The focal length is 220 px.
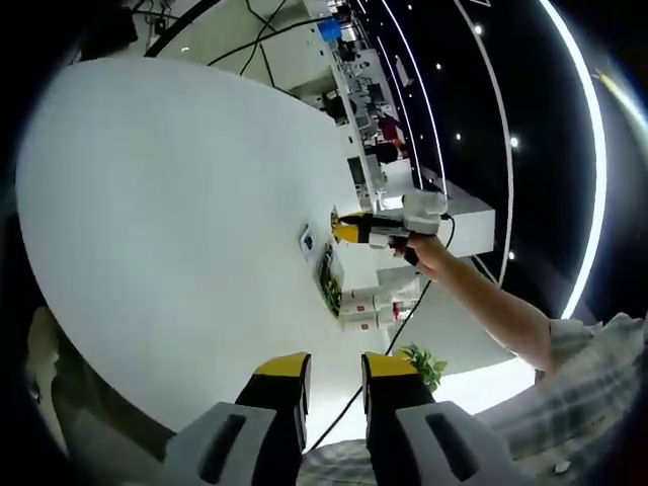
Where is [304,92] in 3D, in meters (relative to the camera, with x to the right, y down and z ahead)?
(-0.404, -2.248, 2.284)

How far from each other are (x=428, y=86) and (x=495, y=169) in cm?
270.9

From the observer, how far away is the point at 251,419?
5.0 centimetres

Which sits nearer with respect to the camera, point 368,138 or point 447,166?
point 368,138

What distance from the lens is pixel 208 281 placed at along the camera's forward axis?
0.153 m

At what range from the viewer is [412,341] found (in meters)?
2.574

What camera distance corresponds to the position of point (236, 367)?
0.521 ft

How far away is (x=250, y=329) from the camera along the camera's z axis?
0.192 m

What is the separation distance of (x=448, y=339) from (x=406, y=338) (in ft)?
1.919

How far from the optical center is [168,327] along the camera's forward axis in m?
0.106

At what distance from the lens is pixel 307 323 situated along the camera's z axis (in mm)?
313

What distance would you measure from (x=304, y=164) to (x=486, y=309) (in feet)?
1.460

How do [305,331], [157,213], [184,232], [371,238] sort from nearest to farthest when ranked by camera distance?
[157,213]
[184,232]
[305,331]
[371,238]

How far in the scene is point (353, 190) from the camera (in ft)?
3.379

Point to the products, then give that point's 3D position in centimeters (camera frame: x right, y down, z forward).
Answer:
(349, 299), at (3.6, 9.5, 47.2)

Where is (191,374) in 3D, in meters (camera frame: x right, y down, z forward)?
(-0.103, 0.085, 0.112)

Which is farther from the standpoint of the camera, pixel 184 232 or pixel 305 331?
pixel 305 331

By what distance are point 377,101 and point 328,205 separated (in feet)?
18.285
